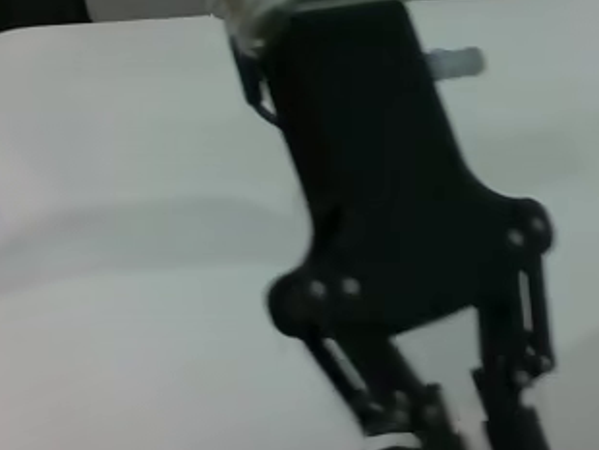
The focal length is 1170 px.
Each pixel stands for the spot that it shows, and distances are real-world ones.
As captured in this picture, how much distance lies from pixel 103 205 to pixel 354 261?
26.0 cm

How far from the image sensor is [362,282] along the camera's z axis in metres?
0.33

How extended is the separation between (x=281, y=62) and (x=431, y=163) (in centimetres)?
5.4

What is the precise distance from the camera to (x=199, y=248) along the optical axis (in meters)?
0.53

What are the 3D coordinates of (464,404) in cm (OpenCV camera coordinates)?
(6.1, 6.7, 43.3)

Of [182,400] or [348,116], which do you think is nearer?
[348,116]

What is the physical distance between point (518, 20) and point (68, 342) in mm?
383

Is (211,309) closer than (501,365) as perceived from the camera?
No

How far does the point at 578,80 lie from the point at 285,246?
227 mm

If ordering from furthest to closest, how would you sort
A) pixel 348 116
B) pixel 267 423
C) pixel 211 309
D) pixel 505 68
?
pixel 505 68 > pixel 211 309 > pixel 267 423 > pixel 348 116

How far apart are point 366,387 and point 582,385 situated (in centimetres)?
13.3

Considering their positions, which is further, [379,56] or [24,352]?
[24,352]

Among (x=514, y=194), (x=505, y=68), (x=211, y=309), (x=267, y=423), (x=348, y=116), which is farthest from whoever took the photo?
(x=505, y=68)

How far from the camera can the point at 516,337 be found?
350 mm

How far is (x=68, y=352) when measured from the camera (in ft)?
1.55

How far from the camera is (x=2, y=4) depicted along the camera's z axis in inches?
53.09

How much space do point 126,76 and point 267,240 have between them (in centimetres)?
19.5

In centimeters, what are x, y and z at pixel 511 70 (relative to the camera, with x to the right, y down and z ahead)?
(12.3, -9.0, 67.0)

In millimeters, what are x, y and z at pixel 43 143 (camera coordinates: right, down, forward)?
(-132, -42, 619)

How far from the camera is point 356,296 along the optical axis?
1.073 ft

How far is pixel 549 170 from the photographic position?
575 millimetres

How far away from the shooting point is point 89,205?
1.855 ft

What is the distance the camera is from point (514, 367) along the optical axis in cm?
35.4
